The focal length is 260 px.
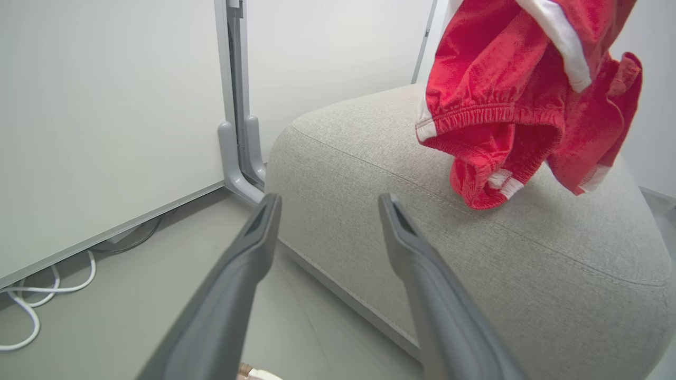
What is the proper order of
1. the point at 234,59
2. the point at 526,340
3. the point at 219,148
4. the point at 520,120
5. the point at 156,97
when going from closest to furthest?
1. the point at 520,120
2. the point at 526,340
3. the point at 156,97
4. the point at 234,59
5. the point at 219,148

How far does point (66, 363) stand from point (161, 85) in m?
0.507

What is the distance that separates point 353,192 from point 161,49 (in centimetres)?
45.5

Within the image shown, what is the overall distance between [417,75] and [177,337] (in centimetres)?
167.5

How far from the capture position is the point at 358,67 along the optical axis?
3.321ft

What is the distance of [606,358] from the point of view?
0.729 ft

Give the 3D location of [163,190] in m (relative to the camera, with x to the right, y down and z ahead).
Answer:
(-0.402, 0.018, 0.591)

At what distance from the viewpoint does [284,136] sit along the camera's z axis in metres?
0.444

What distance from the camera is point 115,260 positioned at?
55.5 centimetres

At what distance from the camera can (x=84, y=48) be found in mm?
383

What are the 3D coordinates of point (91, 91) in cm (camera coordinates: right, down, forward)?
(-41.2, -15.3, 41.3)

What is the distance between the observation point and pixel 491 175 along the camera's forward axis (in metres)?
0.250

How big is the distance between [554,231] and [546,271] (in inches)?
1.63

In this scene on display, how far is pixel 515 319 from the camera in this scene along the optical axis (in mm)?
258

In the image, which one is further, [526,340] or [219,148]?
[219,148]

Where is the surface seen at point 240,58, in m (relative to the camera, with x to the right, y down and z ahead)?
(-0.230, -0.293, 0.605)

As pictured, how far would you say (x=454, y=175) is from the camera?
28.9cm

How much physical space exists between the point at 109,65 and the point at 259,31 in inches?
12.76

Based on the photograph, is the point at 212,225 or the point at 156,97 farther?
the point at 212,225

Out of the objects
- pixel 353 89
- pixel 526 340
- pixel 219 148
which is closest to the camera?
pixel 526 340

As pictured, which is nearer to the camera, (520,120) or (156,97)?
(520,120)

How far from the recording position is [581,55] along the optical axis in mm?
190

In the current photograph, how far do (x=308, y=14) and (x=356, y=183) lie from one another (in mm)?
600
